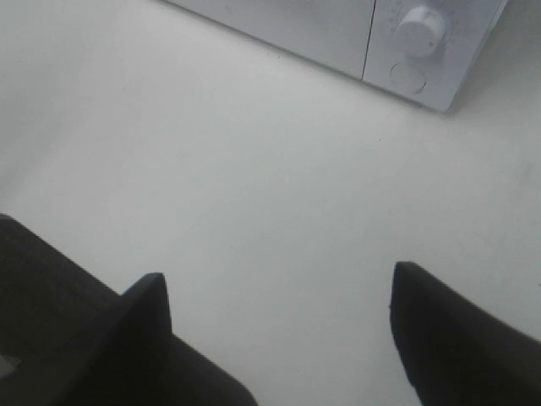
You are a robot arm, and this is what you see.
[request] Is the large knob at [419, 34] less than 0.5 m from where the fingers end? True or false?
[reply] True
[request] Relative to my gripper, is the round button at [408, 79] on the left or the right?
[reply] Right
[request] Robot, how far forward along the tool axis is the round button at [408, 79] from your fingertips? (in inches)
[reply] 12.3 in
